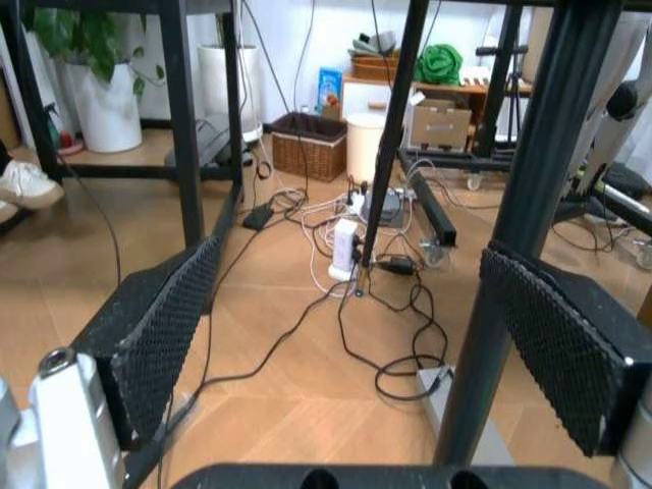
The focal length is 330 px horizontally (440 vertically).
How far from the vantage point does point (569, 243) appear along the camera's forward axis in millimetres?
1601

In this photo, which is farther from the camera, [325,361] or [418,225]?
[418,225]

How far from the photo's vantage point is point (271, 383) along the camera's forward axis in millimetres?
909

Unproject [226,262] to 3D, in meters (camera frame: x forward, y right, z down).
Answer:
(1.307, -0.391, 0.045)

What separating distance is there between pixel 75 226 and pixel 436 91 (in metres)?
2.15

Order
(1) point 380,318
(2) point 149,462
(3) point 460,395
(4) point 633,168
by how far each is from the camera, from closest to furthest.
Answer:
(3) point 460,395
(2) point 149,462
(1) point 380,318
(4) point 633,168

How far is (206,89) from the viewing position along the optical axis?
2.15 metres

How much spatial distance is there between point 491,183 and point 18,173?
2.38m

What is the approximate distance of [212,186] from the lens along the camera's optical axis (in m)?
1.82

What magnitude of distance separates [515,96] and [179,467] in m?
2.36

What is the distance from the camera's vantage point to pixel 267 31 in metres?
2.38

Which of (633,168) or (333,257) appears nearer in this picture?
(333,257)

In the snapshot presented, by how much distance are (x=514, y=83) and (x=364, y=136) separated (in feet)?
3.58

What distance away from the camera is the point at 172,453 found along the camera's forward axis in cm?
75.3

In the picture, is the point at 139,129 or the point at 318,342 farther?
the point at 139,129

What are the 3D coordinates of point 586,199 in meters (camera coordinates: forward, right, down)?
(1.376, 1.097, -0.152)

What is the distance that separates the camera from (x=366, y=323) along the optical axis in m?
1.10

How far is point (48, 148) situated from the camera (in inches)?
61.94

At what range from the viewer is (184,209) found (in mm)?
946

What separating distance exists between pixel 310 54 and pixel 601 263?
2017mm

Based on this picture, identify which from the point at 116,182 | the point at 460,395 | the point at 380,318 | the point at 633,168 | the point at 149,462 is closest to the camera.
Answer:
the point at 460,395

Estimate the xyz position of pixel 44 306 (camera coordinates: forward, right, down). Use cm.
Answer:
(108.3, -93.5, 14.6)

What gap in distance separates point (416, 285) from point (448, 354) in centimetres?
28.5
